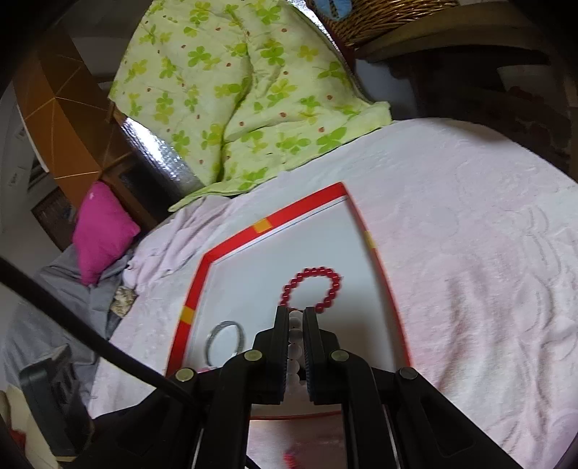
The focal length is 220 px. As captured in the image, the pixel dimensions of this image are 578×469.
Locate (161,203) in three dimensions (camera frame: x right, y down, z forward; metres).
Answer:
(-0.659, -0.254, 0.951)

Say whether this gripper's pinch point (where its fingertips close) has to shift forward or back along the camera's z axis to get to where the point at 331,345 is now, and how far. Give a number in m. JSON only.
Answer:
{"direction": "back", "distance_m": 0.045}

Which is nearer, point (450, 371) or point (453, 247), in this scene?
point (450, 371)

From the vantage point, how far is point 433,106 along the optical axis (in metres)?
0.655

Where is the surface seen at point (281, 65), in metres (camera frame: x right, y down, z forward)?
(-0.041, -0.696, 0.593)

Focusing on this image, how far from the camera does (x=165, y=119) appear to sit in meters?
0.695

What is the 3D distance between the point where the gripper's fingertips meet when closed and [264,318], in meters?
0.113

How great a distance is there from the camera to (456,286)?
152 mm

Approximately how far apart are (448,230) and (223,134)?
2.620 feet

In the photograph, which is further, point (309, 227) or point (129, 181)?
point (129, 181)

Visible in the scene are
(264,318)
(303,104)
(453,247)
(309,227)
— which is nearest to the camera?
(453,247)

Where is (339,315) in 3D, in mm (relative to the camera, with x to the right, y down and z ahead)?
(41, 55, 190)

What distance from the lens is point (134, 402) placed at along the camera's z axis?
24.3 cm

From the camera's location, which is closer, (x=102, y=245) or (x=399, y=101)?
(x=102, y=245)

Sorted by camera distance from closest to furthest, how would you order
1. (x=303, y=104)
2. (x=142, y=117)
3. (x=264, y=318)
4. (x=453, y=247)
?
(x=453, y=247)
(x=264, y=318)
(x=303, y=104)
(x=142, y=117)

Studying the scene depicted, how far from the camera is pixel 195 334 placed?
276 mm

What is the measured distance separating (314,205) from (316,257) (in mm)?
96

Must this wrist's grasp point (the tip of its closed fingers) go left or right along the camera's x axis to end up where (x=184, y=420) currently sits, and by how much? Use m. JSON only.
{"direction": "left", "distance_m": 0.032}

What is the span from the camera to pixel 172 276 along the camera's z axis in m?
0.506

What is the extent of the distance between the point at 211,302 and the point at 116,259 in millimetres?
712

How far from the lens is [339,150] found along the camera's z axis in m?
0.488

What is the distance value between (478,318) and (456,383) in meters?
0.055

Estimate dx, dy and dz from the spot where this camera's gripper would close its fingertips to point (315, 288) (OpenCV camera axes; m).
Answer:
(0.022, -0.002, 0.094)

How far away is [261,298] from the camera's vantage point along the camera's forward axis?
0.256 meters

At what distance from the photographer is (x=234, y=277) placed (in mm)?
319

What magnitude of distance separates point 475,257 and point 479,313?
59 mm

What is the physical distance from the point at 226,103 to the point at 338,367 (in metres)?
0.867
